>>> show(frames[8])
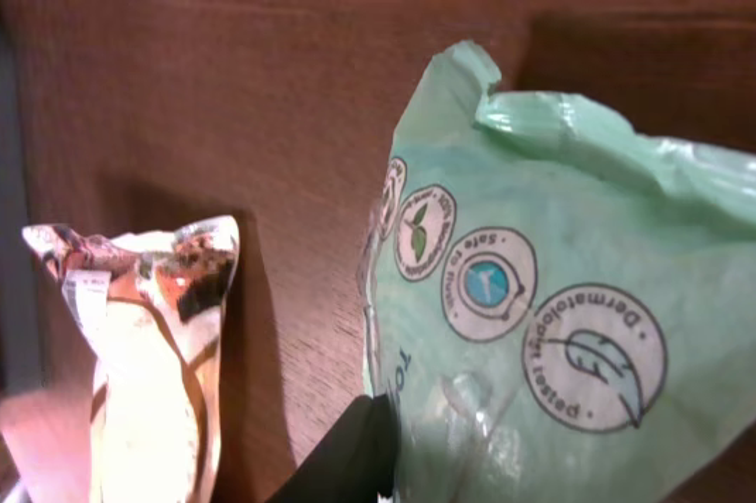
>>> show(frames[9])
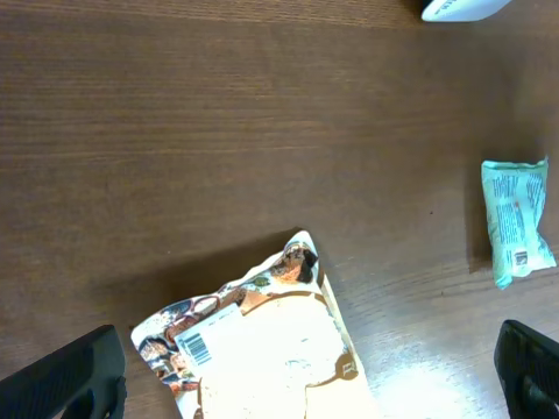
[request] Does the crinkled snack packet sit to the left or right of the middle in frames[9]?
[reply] right
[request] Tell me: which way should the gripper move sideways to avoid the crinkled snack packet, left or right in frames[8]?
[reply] right
